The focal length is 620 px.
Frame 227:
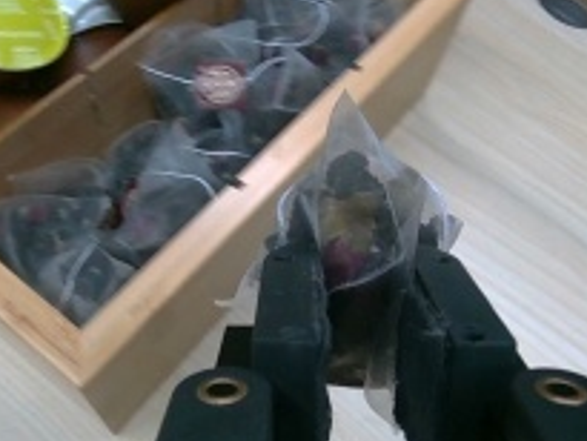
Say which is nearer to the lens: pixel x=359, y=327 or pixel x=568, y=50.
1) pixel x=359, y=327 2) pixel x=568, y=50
1
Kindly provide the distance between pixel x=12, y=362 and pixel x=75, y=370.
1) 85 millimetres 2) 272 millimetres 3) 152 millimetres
1
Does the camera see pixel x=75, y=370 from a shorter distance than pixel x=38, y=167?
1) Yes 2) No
1
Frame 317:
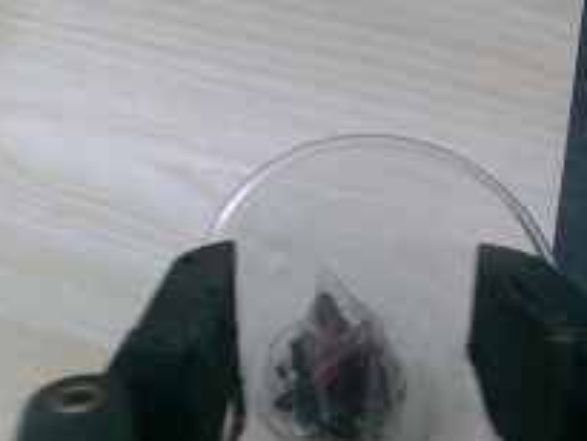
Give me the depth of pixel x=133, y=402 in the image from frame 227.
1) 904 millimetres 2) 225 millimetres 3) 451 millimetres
2
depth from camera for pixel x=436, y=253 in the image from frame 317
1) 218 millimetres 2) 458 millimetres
1
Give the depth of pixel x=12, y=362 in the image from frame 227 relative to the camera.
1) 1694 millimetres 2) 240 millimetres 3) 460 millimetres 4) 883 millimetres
2
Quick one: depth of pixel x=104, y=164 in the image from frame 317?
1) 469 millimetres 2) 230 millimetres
2
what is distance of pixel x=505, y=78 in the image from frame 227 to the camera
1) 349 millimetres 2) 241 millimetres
1
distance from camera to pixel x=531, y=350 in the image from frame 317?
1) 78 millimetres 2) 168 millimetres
1
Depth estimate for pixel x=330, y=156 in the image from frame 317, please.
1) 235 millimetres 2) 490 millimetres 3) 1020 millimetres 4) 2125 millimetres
1
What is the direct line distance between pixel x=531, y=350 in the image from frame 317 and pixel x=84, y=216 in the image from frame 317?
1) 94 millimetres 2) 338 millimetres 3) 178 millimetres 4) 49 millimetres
3
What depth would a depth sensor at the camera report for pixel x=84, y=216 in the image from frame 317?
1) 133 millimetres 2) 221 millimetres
2
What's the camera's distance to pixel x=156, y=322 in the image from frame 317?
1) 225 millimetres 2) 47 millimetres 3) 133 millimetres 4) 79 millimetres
4
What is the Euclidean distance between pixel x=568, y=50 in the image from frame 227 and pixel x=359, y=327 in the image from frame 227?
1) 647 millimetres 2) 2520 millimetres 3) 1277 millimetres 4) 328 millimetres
4
